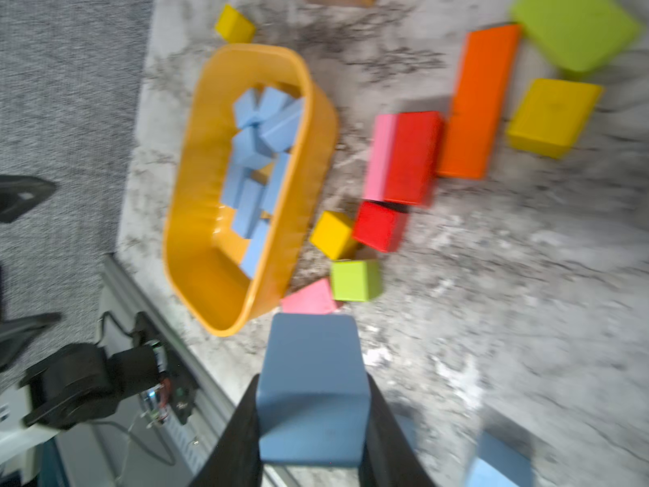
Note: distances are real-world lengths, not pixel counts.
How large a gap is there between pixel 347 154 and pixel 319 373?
213mm

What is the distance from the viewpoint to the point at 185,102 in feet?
1.387

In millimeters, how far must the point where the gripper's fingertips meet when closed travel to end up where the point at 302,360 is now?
20

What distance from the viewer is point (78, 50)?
1.570 feet

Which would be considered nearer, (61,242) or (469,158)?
(469,158)

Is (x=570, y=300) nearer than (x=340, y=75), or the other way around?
(x=570, y=300)

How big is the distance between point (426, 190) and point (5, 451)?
51.2cm

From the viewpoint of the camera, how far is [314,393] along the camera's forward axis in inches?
2.90

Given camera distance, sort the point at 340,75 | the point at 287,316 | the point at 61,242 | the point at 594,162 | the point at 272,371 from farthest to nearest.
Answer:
1. the point at 61,242
2. the point at 340,75
3. the point at 594,162
4. the point at 287,316
5. the point at 272,371

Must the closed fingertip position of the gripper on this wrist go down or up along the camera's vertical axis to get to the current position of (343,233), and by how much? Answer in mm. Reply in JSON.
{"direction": "up", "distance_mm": 56}

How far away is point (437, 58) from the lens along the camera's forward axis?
0.702 ft

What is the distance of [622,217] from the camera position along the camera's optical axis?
0.160 m

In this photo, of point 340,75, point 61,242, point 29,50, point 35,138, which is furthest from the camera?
point 61,242

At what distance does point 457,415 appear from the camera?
0.205 meters

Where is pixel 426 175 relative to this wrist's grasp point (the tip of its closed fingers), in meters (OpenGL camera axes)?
(0.074, 0.092, -0.093)

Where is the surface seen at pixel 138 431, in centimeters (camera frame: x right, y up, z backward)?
(-34.7, -32.6, -50.0)

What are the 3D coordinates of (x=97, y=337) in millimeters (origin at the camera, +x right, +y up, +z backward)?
(-574, -219, -666)

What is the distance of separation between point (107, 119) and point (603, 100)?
743 millimetres

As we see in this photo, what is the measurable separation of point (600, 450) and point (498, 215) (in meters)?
0.135

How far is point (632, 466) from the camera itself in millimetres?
158

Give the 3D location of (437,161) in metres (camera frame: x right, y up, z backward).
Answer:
(0.080, 0.055, -0.197)

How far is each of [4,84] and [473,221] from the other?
72.5cm

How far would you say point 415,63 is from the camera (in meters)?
0.223

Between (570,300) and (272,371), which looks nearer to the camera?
(272,371)

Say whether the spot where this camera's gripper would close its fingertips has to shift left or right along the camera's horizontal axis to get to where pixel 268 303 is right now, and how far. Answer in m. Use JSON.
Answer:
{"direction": "left", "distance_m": 0.052}

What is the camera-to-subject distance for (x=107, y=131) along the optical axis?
21.65 inches

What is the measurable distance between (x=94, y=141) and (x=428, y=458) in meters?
0.733
